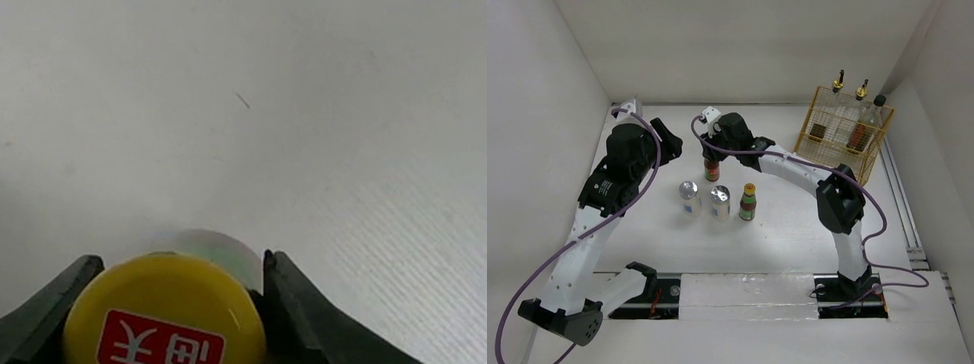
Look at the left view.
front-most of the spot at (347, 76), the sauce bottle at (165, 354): The sauce bottle at (165, 354).
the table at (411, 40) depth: 30.0 cm.
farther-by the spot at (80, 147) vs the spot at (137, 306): 19.5 cm.
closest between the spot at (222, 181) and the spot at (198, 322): The spot at (198, 322).
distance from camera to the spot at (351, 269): 28.4 cm.
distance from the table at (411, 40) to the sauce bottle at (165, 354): 24.2 cm.
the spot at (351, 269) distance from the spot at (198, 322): 19.4 cm.
